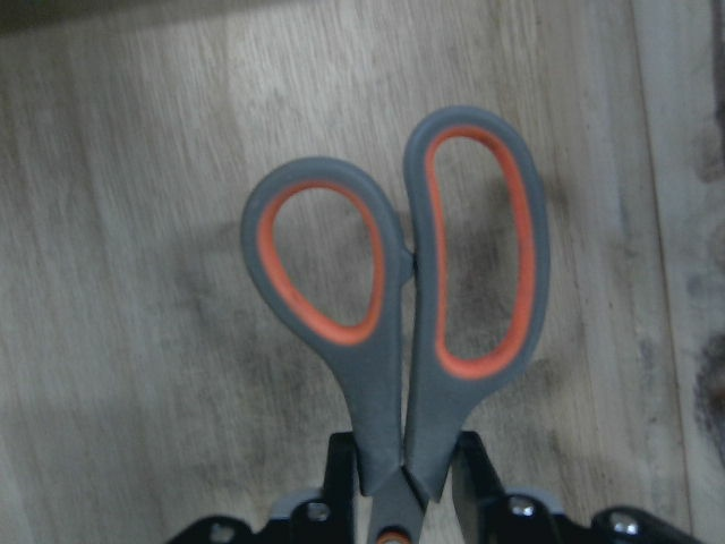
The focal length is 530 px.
Q: sideways move needed to align with the handle located at x=449, y=384 (mm)?
A: 11 to the right
Q: up or down in the cam view to aim at the handle located at x=449, y=384
A: up
Q: For this image, determine the depth of the handle located at x=449, y=384. (Unit: mm)
A: 139
